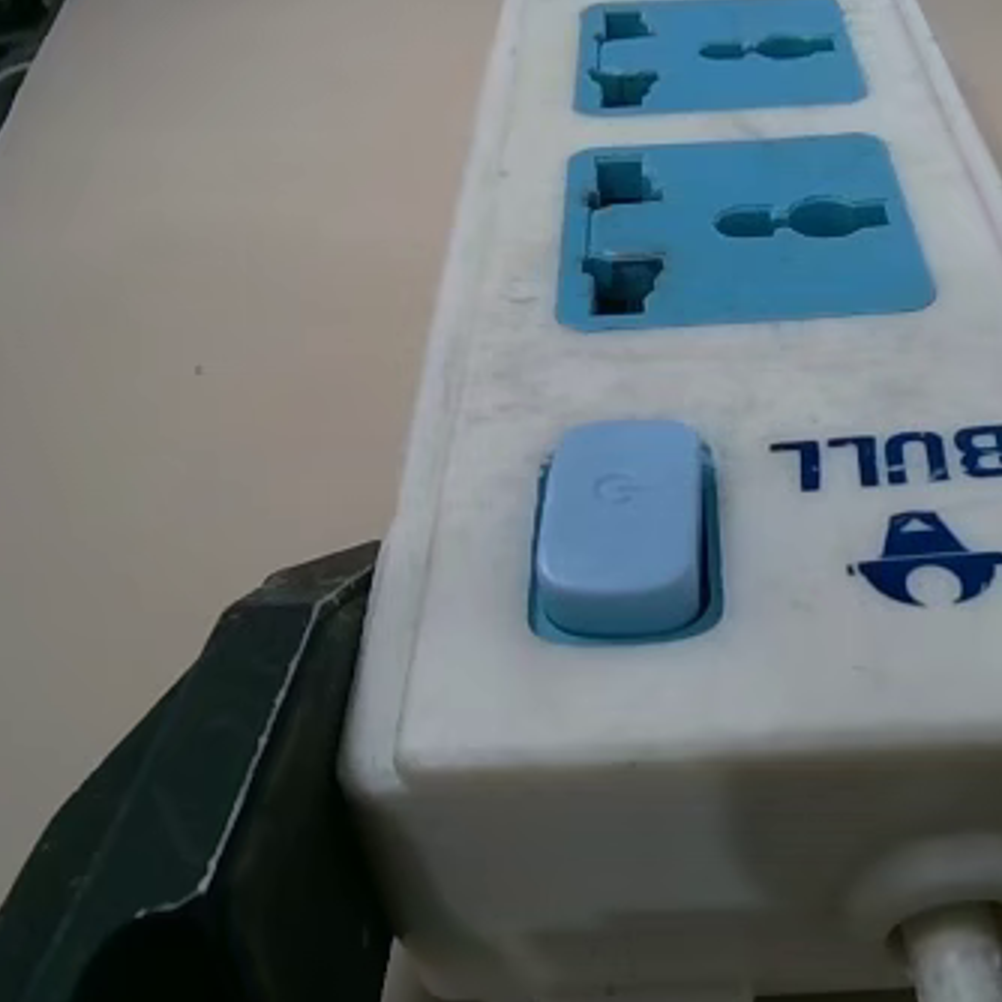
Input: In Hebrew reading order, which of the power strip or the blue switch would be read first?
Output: the power strip
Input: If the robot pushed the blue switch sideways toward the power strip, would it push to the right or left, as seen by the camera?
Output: right
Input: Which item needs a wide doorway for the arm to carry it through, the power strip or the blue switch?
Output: the power strip
